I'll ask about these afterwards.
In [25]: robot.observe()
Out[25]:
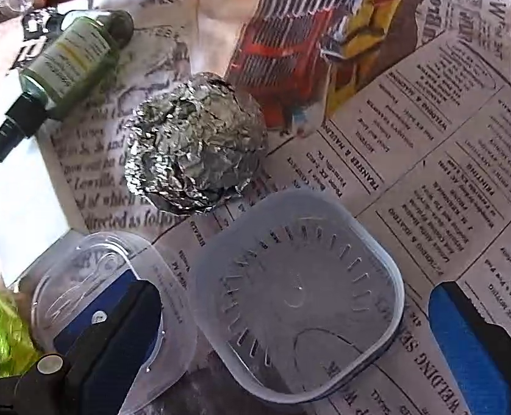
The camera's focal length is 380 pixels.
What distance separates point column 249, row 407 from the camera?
About 13.0 centimeters.

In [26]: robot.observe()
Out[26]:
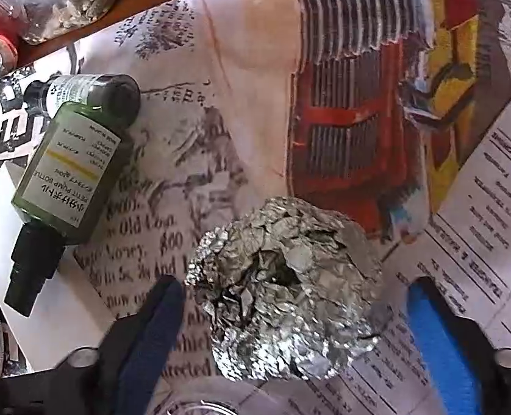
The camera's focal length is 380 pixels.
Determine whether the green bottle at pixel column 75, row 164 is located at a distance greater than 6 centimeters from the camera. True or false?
True.

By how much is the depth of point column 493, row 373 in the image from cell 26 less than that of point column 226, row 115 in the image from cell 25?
6.4 centimeters.

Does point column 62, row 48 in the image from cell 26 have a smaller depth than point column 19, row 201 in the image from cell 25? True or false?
False.

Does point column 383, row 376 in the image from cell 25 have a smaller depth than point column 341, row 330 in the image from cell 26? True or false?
False.

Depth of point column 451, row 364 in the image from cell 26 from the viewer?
About 7.5 centimeters.

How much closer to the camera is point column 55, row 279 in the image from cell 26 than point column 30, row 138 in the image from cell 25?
3.1 centimeters.

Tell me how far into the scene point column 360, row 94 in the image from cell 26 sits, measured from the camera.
About 14.6 centimeters.

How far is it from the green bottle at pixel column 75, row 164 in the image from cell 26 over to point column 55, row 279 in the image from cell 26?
About 5.3 centimeters.

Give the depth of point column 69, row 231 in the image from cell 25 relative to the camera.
About 15.7 centimeters.

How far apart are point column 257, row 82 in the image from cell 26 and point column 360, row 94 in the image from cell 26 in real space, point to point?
About 4.6 centimeters.

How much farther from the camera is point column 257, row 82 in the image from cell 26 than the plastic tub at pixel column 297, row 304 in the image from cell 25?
2.1 centimeters.

